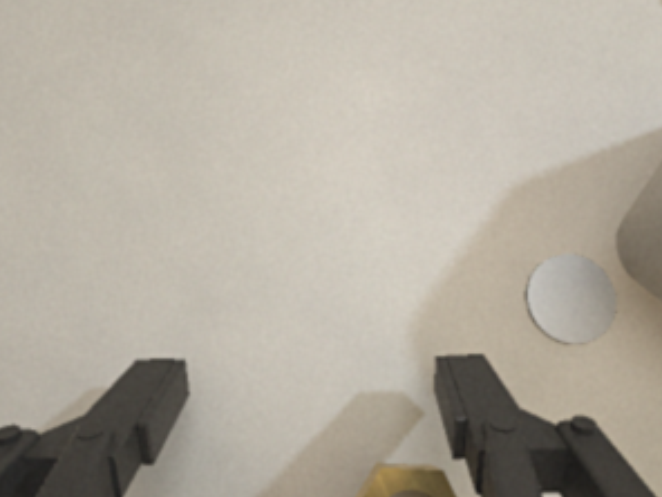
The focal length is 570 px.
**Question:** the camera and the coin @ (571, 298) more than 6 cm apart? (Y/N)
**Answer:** Y.

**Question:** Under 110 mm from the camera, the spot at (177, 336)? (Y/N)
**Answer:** N.

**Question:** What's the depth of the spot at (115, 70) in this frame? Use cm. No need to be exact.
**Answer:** Its depth is about 17 cm.

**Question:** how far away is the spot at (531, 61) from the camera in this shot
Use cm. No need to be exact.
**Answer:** The camera is 18 cm from the spot at (531, 61).

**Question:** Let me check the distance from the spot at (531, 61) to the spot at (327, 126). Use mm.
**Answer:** Estimated: 68 mm.

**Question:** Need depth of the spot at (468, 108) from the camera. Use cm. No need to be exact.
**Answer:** It's about 17 cm away.

